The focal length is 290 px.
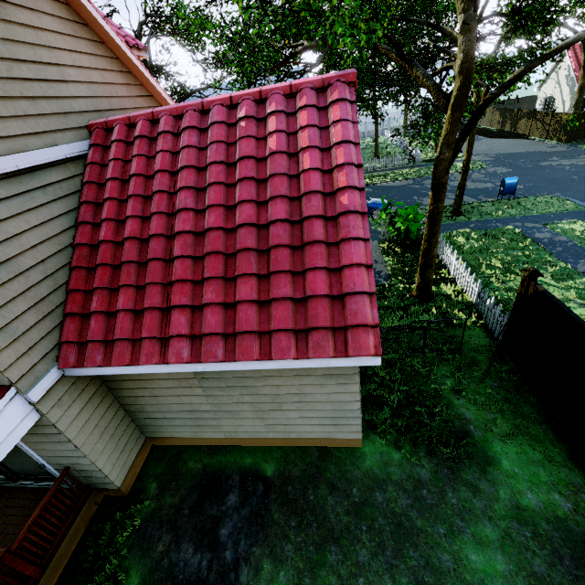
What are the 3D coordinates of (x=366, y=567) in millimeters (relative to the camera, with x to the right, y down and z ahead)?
(1186, 4428, 4715)

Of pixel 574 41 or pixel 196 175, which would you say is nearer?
pixel 196 175

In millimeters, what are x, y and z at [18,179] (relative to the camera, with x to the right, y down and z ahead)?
(-4263, -1758, 4555)

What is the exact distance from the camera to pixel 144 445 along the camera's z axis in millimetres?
6883

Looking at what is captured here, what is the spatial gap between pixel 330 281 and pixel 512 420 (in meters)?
5.36

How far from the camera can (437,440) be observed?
20.2ft

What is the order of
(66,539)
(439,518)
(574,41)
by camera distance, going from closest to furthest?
(439,518)
(66,539)
(574,41)

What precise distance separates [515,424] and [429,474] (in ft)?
7.41

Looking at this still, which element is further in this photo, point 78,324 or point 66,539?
point 66,539

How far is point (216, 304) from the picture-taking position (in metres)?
4.56

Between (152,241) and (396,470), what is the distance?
633 centimetres

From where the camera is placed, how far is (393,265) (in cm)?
1234

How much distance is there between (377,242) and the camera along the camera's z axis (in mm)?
14547

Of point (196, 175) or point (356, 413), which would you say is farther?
point (356, 413)

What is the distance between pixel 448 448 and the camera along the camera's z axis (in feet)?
19.6

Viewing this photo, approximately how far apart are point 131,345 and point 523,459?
7.43 meters

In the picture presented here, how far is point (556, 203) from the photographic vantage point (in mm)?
15305

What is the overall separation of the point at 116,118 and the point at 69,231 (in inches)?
96.4

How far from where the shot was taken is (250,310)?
443 cm

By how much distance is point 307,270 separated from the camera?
443 cm

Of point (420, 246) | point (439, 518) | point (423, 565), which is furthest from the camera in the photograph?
point (420, 246)

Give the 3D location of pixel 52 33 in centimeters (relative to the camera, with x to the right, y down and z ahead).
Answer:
(-436, -471, 531)

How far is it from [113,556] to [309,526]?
3.64 m
